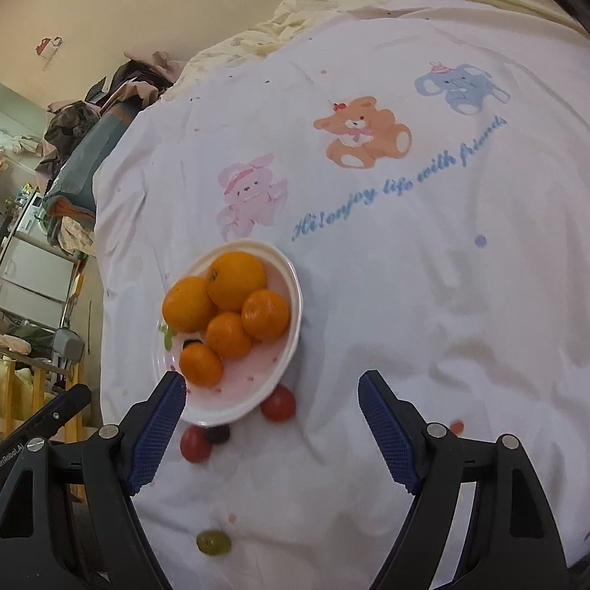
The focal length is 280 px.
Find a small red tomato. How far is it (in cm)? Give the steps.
Pixel: (278, 408)
Edge pixels: (269, 396), (292, 417)
Size in pixels = √((292 - 269)² + (417 - 396)²) = 31 px
True size ≈ 2.5 cm
Depth = focal length · true size / size in pixels = 280 · 2.5 / 31 = 22.6 cm
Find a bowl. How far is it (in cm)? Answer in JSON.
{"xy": [250, 377], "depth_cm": 25.6}
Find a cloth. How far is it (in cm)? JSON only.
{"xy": [464, 254], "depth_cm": 17.6}
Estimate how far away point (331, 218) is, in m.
0.258
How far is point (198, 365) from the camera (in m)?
0.254
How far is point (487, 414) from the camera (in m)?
0.132
